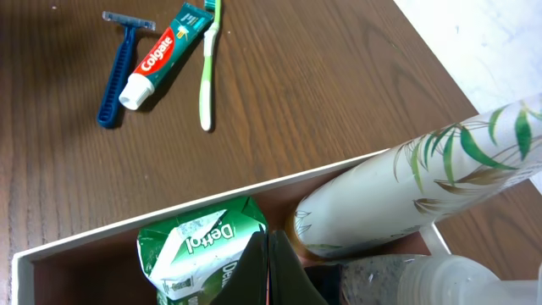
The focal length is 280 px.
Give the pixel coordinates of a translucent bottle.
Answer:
(457, 280)

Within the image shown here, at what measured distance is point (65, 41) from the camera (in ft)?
0.777

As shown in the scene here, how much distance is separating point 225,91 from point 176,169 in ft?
0.302

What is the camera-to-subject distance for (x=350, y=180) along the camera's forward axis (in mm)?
134

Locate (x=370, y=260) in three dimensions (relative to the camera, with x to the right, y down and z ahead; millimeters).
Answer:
(47, 50, 125)

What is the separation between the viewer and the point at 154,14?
0.918ft

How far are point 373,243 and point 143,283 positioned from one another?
14.4 cm

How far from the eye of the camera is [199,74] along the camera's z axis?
0.869 feet

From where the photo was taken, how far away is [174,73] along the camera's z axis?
0.257 metres

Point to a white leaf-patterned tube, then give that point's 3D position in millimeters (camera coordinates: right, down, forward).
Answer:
[398, 195], at (48, 16, 100)

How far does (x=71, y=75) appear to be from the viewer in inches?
8.85

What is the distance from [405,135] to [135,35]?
305mm

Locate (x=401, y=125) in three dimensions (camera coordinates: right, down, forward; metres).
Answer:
(0.157, -0.030, 0.322)

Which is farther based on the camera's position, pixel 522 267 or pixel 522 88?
pixel 522 88

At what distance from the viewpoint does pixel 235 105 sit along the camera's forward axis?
0.860 feet

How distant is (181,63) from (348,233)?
0.218 m

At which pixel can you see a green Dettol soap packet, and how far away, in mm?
[196,246], 117 mm

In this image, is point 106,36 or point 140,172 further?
point 106,36

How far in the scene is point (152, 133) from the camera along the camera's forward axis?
0.225 m

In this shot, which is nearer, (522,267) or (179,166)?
(179,166)
